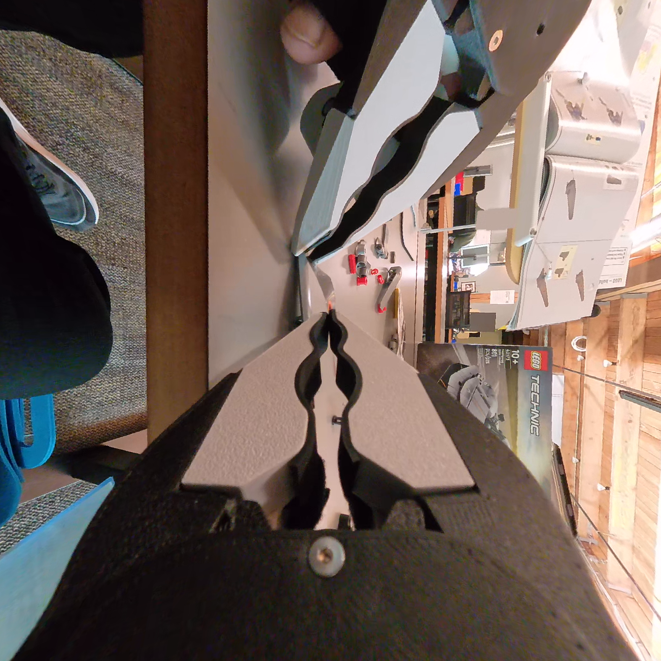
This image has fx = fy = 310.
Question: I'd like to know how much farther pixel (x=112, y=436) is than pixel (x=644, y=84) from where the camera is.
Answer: by 0.280m

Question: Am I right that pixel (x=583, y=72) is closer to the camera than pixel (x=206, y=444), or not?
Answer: No.

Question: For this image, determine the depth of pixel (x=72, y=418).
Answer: I'd say 0.708m.

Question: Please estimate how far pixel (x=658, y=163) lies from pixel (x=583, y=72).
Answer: Around 6.184m, point to point.

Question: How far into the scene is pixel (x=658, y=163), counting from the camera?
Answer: Roughly 4.464m from the viewpoint.

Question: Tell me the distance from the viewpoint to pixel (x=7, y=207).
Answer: It's about 0.240m away.

